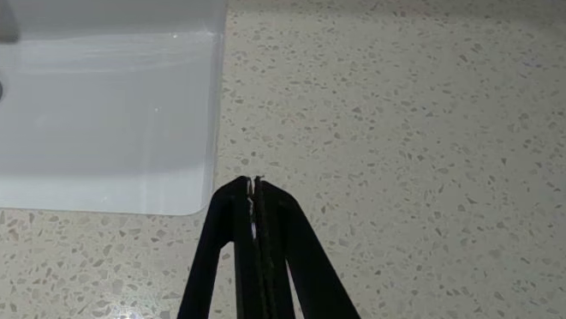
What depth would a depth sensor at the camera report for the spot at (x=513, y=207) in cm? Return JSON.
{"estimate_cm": 24.7}
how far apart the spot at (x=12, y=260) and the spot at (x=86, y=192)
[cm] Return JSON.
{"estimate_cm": 20.9}
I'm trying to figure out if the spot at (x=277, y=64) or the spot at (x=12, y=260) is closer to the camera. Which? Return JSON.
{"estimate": "spot at (x=12, y=260)"}
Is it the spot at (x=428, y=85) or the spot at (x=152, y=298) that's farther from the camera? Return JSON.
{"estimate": "spot at (x=428, y=85)"}
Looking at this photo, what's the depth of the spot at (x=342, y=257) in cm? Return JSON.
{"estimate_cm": 22.4}
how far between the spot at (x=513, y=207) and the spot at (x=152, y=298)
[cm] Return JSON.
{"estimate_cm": 15.7}
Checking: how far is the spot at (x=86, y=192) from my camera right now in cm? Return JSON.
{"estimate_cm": 40.6}
